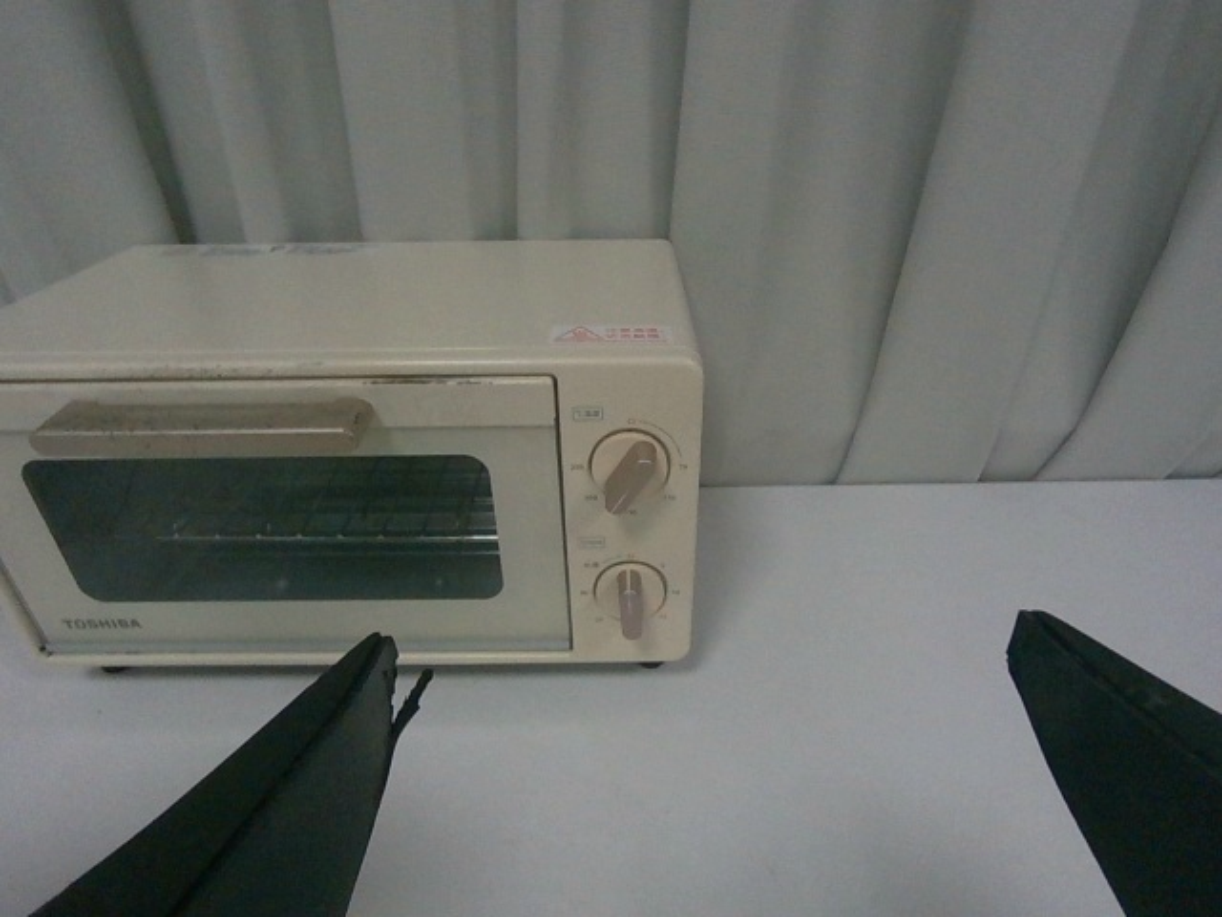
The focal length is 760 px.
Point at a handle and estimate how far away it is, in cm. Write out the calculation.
Location: (86, 430)
Edge pixels: (37, 431), (365, 426)
Apparent size = √((365 - 37)² + (431 - 426)²) = 328 px
Real size ≈ 13.2 cm
Depth = focal length × real size / apparent size = 760 × 13.2 / 328 = 30.6 cm
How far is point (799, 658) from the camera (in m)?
0.46
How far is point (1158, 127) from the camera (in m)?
0.46
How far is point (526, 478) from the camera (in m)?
0.36
